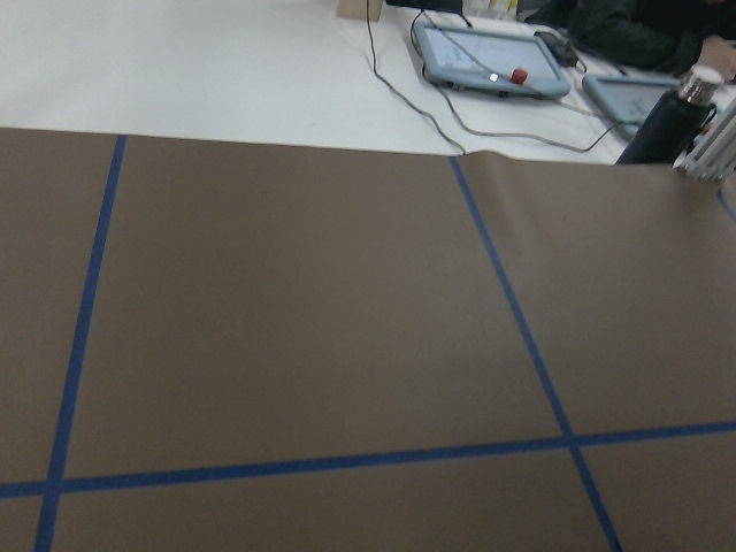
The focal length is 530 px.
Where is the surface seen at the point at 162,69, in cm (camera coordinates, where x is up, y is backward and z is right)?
(30.6, -77.9, -30.0)

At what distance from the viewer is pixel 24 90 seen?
0.706 metres

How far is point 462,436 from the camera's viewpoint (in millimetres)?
411

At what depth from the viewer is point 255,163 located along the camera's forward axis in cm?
55.0

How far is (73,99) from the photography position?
2.323 feet

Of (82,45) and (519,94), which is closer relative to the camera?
(82,45)

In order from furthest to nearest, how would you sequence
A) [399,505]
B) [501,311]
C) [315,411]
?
1. [501,311]
2. [315,411]
3. [399,505]

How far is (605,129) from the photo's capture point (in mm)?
856

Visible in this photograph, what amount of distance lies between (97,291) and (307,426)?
8.10 inches

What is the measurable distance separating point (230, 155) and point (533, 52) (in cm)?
68.2

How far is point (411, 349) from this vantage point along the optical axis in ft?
1.474

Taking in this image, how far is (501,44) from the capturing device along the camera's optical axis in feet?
3.220

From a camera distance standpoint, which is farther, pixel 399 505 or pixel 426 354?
pixel 426 354

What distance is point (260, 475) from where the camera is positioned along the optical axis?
371mm

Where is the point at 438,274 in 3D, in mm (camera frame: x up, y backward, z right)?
(4, -501, 66)

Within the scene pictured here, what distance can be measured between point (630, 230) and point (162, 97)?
62.4 cm

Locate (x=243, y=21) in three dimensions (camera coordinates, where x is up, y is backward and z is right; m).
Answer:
(0.431, -0.892, -0.209)

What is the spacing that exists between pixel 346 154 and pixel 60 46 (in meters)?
0.511

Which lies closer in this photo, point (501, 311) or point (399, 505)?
point (399, 505)

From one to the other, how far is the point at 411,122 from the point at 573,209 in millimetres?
304

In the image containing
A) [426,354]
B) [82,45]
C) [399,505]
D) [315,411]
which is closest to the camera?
[399,505]

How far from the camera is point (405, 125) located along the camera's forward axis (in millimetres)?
782

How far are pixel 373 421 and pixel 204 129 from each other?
48.6 centimetres
